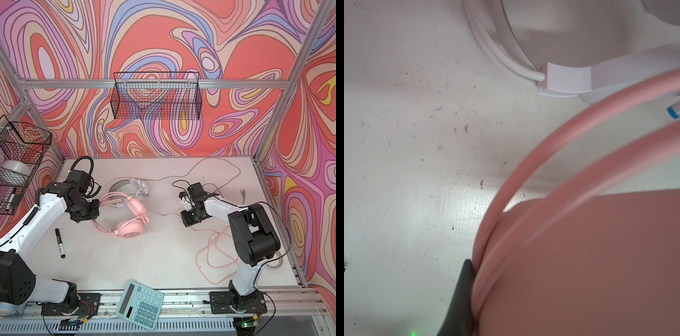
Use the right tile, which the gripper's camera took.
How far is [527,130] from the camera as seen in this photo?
221mm

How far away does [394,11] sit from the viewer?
15.4 centimetres

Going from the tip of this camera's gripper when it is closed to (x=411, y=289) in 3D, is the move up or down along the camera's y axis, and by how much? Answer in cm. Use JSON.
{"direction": "down", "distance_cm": 10.2}

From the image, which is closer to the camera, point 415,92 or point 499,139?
point 415,92

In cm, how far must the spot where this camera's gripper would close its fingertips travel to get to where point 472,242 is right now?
15.6

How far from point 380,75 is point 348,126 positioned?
60 mm

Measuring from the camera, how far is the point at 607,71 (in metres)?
0.154

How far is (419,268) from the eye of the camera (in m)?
0.228

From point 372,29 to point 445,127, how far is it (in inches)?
4.20

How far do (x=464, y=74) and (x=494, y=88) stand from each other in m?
0.034

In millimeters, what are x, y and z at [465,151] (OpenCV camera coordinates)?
(-54, -17, 206)

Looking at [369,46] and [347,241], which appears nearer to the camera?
[369,46]

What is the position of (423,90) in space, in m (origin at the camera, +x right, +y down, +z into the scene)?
(-0.091, -0.074, 0.178)

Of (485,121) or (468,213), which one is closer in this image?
(485,121)

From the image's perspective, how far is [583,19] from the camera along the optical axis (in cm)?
20.8

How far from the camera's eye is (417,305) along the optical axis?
24.1cm

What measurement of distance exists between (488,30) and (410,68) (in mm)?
85

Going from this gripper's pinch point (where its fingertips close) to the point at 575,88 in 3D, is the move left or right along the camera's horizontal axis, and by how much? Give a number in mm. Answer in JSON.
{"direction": "right", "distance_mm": 69}

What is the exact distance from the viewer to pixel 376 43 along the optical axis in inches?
6.12

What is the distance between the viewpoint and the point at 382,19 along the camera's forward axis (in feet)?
0.501

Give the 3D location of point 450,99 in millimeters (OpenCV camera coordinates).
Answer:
(-65, -68, 187)

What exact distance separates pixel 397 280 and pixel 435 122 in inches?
7.82

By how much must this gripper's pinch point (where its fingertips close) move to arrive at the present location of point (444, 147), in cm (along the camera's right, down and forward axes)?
(-5.7, -7.1, 10.5)

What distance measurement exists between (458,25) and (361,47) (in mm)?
95

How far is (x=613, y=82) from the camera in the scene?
0.154m
